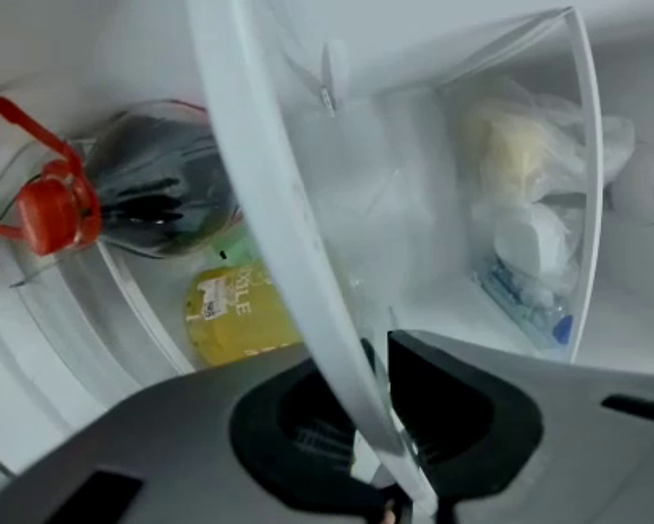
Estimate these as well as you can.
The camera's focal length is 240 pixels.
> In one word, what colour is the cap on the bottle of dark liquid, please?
Red
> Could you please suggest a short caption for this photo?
Gripper reaching into a fridge
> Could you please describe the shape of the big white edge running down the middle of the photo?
Long and gently curved
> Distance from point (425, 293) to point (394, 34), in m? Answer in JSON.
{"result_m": 0.449}
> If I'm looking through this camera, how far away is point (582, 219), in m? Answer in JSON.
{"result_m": 0.207}
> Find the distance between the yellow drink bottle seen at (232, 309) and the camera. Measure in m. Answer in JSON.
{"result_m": 0.199}
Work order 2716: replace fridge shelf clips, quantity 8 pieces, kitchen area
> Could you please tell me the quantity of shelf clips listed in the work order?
8 pieces
